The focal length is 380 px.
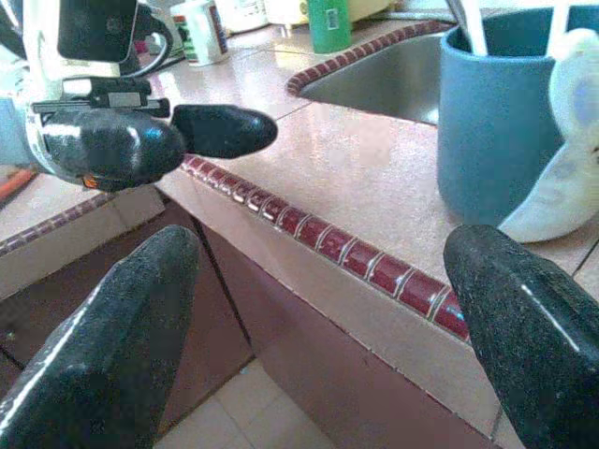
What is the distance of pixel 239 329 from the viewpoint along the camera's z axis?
36.35 inches

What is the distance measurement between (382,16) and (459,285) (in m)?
0.675

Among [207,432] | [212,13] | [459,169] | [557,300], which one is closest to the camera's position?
[557,300]

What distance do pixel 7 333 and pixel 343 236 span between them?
58.4cm

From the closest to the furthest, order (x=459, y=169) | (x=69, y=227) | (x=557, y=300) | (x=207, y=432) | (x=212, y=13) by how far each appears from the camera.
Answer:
(x=557, y=300) → (x=459, y=169) → (x=69, y=227) → (x=212, y=13) → (x=207, y=432)

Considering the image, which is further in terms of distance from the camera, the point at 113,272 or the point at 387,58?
the point at 387,58

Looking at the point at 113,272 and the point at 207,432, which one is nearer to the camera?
the point at 113,272

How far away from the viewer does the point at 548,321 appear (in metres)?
0.061

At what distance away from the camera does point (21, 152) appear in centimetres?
24.4

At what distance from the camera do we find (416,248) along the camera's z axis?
0.211 m

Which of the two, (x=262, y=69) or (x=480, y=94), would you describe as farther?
(x=262, y=69)

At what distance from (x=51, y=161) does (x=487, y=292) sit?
0.201 m

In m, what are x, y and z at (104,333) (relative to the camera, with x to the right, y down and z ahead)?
(-0.031, 0.018, 0.059)

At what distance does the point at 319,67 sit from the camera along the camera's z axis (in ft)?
1.699

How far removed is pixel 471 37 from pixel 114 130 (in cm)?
16.6

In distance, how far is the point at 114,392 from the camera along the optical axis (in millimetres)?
57

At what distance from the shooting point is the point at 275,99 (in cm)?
45.6

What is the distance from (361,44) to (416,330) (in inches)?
19.30

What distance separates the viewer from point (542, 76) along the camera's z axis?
13.2 cm

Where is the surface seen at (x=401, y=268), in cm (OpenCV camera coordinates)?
(5.3, 2.6, 19.9)

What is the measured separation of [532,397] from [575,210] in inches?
5.09

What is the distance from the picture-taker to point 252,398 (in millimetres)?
936

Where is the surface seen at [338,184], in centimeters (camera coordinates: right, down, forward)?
(2.7, -2.5, 27.6)
